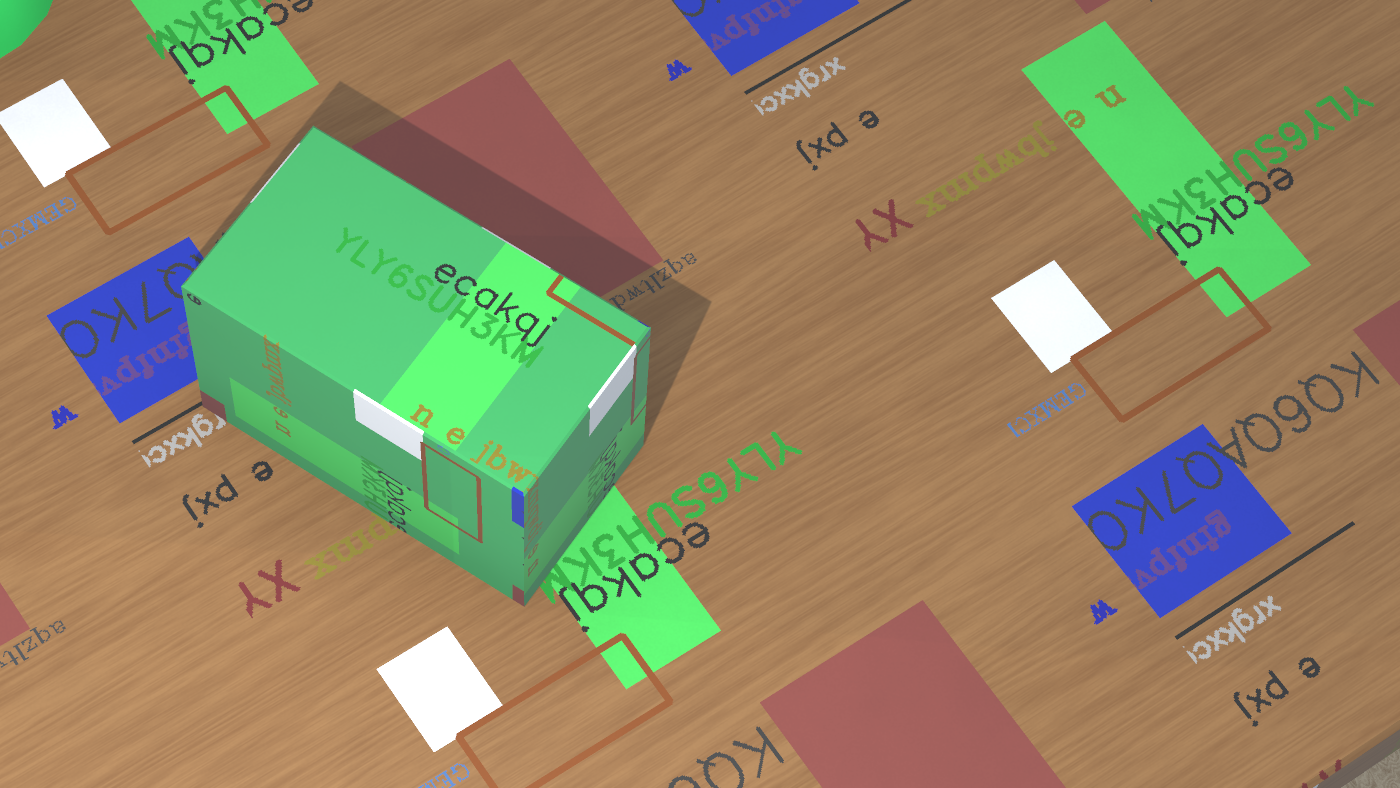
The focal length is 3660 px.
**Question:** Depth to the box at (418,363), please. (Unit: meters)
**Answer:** 1.04

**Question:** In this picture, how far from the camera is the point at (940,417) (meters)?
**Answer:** 1.13

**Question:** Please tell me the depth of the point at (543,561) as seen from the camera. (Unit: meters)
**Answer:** 1.08

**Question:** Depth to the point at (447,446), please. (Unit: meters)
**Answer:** 1.03

